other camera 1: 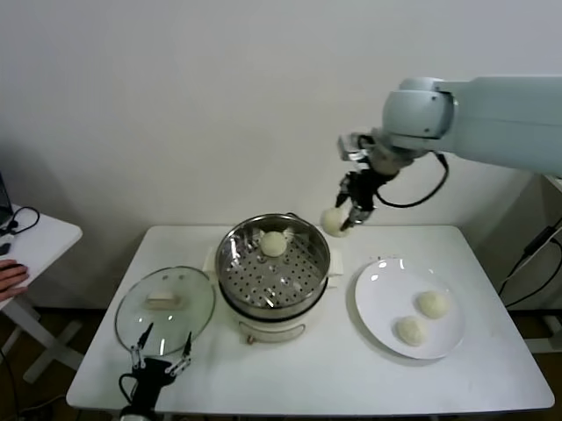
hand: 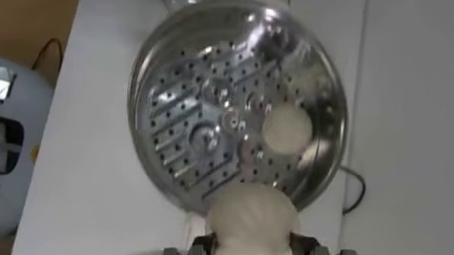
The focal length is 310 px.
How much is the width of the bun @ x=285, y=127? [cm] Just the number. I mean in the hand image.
7.4
